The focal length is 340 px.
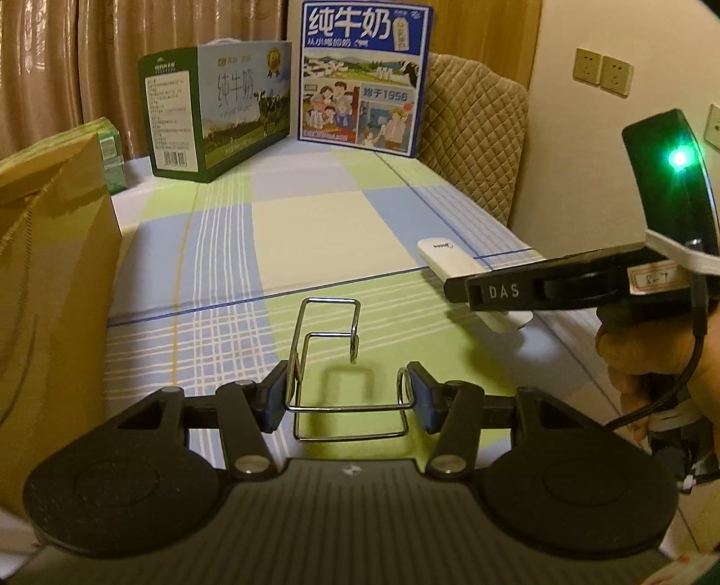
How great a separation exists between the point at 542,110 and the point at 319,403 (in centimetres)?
92.5

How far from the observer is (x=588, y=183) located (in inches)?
25.81

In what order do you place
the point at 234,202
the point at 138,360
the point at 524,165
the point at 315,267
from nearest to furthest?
the point at 138,360, the point at 315,267, the point at 234,202, the point at 524,165

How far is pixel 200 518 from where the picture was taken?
0.043m

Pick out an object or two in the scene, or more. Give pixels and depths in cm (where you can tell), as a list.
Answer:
- wire rack (349, 409)
- blue milk carton (365, 77): 48.9 cm
- green milk carton (216, 108): 39.3 cm
- brown cardboard box (50, 279)
- checked sheet (293, 234): 34.3 cm

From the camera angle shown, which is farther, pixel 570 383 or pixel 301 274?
pixel 301 274

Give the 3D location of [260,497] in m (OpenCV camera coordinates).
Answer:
(-0.016, 0.038, 0.050)

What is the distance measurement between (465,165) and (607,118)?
394mm

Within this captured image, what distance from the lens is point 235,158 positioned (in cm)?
47.7

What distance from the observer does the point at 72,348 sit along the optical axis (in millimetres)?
146

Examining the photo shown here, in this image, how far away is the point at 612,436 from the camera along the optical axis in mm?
55

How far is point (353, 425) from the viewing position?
0.619ft

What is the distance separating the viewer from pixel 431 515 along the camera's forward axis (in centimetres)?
4.6

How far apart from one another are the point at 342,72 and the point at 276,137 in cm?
17.6

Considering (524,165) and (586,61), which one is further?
(524,165)

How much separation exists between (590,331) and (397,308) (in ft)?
0.623

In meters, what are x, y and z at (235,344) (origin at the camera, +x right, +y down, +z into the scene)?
(-0.084, 0.041, 0.229)

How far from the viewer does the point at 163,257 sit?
299 millimetres
